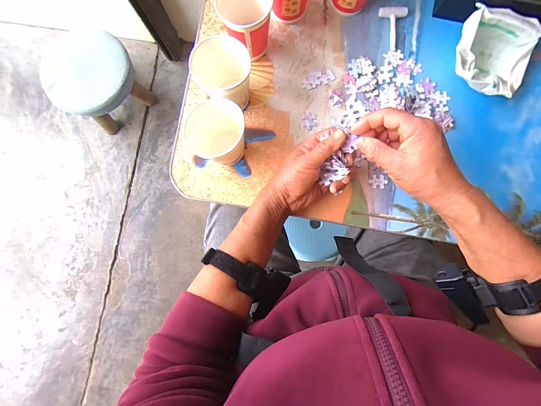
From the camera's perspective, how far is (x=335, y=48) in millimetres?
407

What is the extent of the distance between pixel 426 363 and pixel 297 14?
44.4 centimetres

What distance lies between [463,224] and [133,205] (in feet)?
2.949

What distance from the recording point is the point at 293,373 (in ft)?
0.609

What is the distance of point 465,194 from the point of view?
0.866 ft

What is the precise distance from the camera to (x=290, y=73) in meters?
0.405

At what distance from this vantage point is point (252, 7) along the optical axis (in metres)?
0.362

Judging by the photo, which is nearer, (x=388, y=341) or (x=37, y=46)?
(x=388, y=341)

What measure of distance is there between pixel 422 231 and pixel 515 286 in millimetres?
129

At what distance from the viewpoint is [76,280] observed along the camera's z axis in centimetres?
85.9

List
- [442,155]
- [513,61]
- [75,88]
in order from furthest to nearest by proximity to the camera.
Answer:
1. [75,88]
2. [513,61]
3. [442,155]

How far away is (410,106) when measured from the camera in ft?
1.268

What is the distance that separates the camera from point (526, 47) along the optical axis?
0.373m

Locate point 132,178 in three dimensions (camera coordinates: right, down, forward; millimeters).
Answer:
(-464, -81, 892)

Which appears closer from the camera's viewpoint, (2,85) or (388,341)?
(388,341)

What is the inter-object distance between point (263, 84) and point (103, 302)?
86.3 cm

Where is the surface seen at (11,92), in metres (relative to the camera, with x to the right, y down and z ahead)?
(-0.863, -0.369, 0.883)

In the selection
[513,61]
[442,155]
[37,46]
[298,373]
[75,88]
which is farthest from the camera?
[37,46]

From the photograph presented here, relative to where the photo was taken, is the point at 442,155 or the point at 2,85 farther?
the point at 2,85

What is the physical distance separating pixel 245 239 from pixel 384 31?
14.92 inches

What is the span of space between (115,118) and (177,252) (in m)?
0.492

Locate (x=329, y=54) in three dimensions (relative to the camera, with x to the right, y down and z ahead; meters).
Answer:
(0.091, -0.228, 0.407)

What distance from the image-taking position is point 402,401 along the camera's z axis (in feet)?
0.494
